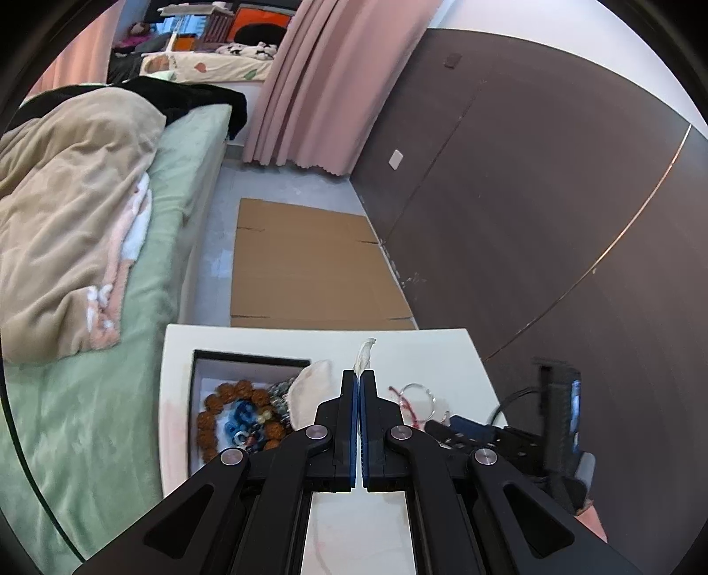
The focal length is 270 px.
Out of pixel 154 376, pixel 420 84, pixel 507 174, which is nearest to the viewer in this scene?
pixel 154 376

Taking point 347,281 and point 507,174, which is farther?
point 347,281

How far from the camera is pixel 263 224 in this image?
107.3 centimetres

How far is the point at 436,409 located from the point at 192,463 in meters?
0.277

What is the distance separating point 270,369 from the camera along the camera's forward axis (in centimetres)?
22.7

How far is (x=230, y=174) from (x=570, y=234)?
1491mm

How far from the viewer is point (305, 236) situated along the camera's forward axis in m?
1.125

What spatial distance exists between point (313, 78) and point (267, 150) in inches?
18.51

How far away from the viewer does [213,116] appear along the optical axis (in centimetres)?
65.4

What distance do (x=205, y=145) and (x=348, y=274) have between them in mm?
710

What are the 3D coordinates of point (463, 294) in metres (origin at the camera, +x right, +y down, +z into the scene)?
(0.352, -0.042, 0.844)

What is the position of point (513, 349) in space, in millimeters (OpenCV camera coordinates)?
(441, 117, 666)

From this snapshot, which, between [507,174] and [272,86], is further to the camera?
[272,86]

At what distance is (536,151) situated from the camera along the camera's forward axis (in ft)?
1.846

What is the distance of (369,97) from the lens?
111.9cm

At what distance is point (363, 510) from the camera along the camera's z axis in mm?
210

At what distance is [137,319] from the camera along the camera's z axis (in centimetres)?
23.6

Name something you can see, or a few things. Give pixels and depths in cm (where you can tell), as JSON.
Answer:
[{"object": "green sheet", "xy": [89, 354]}, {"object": "dark wall panel", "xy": [553, 221], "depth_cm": 55.1}, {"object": "black jewelry box", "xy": [248, 358], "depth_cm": 21.5}, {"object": "cream flower-shaped ornament", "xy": [365, 352]}, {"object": "beige blanket", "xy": [67, 199]}]
